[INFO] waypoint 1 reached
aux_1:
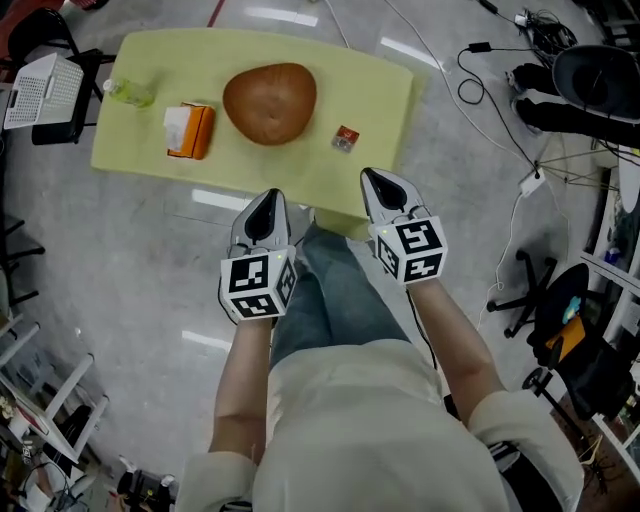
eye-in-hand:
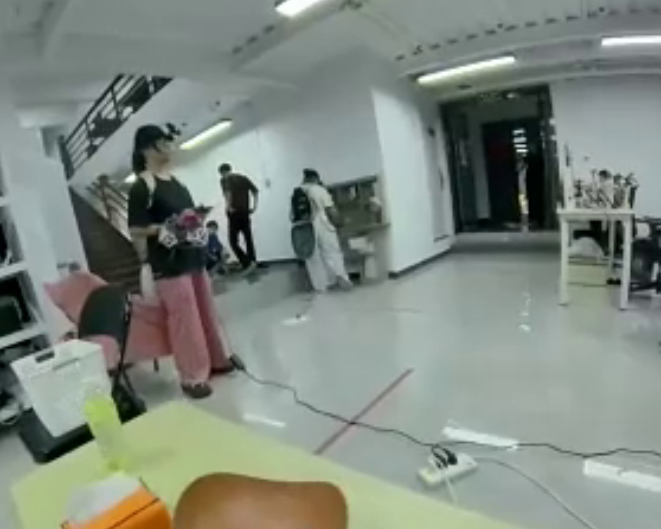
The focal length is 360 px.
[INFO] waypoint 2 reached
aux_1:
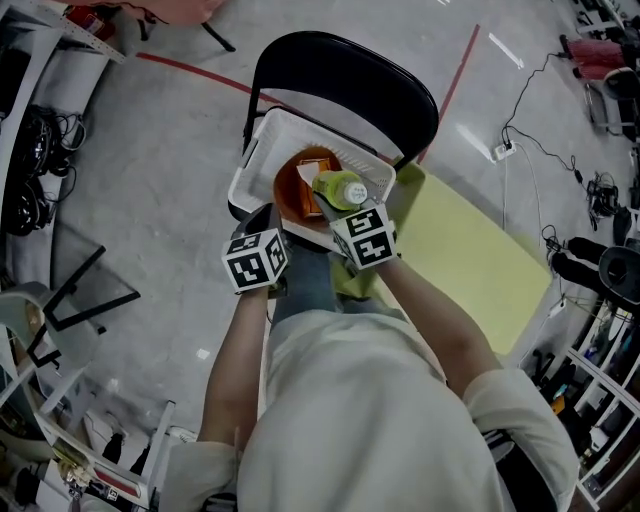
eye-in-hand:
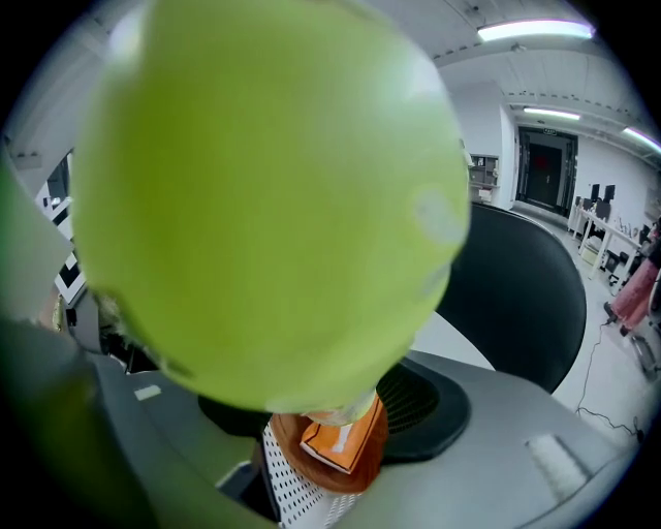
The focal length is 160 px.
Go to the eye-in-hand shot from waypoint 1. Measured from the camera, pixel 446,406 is 1.49 metres away.
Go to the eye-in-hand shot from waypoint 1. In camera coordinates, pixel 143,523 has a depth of 0.38 metres.
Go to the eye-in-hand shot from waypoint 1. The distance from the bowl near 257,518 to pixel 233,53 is 4.49 metres.
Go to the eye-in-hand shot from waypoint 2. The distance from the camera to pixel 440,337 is 0.20 metres.
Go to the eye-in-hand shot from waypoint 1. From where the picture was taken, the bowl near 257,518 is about 0.41 metres away.
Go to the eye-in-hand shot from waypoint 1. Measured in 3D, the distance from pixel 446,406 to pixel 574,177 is 2.45 metres.
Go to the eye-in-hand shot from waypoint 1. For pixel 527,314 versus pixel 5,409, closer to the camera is pixel 5,409.
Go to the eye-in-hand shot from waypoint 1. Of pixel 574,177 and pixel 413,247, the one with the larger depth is pixel 413,247.
